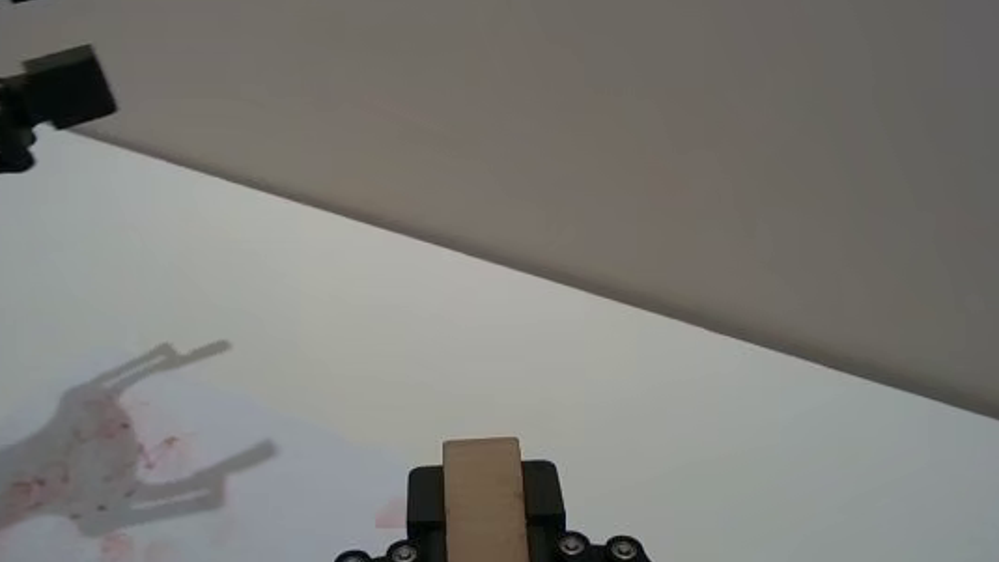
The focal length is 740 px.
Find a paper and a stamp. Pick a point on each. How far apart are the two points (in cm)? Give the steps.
Paper: at (111, 454), depth ≈ 34.6 cm
Stamp: at (484, 559), depth ≈ 14.6 cm
Difference across the image ≈ 17.2 cm
Depth difference = 34.6 − 14.6 = 20.0 cm
Straight-line distance = √(difference across the image² + depth difference²) = √(17.2² + 20.0²) = 26.4 cm
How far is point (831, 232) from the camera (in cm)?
33.2
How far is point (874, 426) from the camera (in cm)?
33.2
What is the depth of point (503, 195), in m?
0.421
